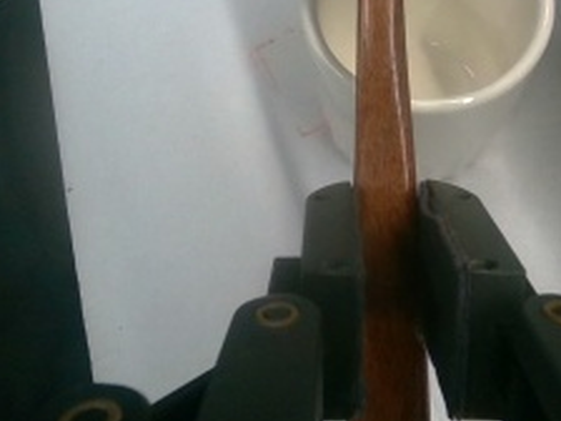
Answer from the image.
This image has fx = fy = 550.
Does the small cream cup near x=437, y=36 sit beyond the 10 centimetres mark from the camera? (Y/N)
Y
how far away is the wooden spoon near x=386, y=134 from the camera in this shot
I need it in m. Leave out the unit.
0.093
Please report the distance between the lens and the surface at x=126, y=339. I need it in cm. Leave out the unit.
19.6
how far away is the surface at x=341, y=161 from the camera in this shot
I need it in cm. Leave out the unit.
19.7
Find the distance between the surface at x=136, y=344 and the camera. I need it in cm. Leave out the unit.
19.5
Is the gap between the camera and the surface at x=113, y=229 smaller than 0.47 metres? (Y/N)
Y
